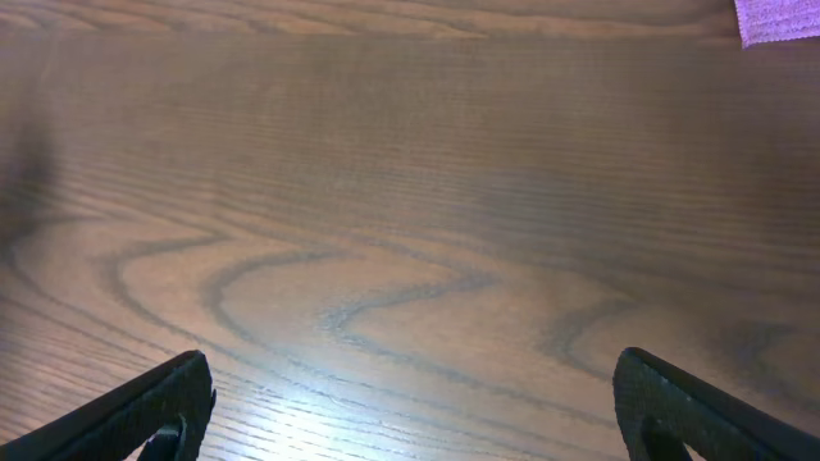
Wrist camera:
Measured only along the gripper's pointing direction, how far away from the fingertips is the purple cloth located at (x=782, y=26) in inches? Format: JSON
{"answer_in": 8.4}

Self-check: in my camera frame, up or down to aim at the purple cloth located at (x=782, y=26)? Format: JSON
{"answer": "up"}

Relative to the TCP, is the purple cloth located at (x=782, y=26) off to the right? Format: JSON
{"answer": true}

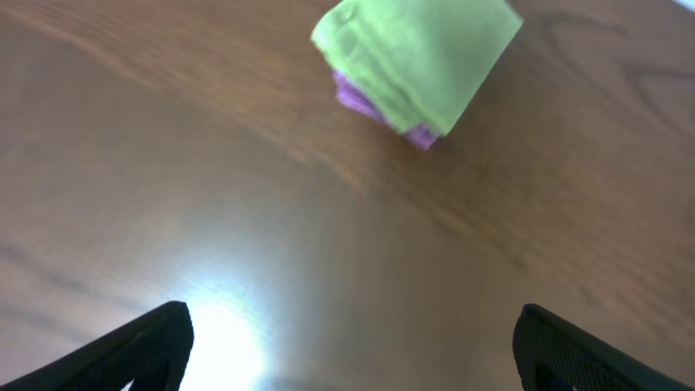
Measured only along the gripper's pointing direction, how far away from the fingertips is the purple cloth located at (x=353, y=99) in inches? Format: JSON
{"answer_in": 10.5}

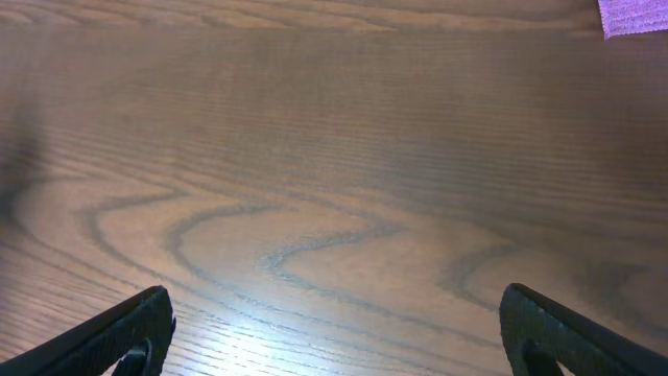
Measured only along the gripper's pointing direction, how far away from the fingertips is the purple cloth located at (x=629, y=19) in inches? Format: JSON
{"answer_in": 8.5}

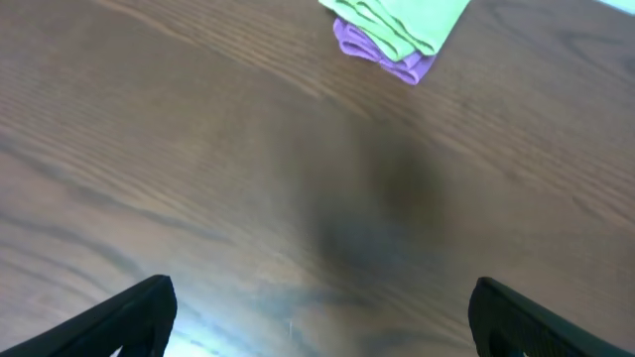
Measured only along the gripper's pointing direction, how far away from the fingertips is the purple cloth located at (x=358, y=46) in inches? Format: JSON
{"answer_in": 12.9}

